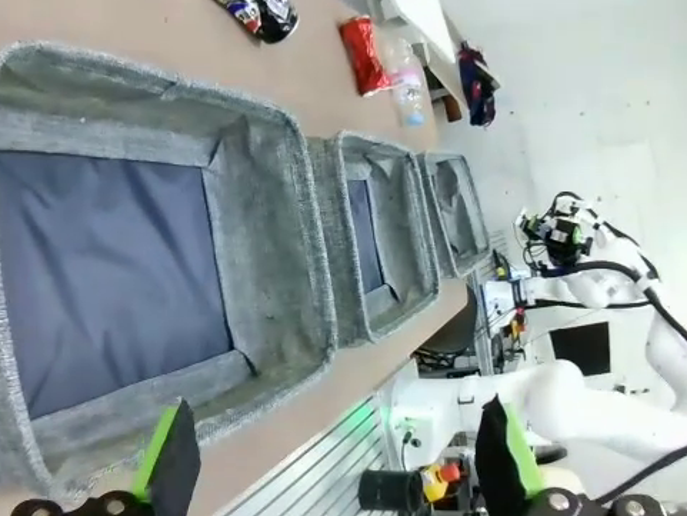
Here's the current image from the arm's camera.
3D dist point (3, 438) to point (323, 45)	661 millimeters
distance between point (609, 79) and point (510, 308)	2148 millimeters
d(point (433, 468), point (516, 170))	2907 millimeters
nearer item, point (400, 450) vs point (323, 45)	point (323, 45)
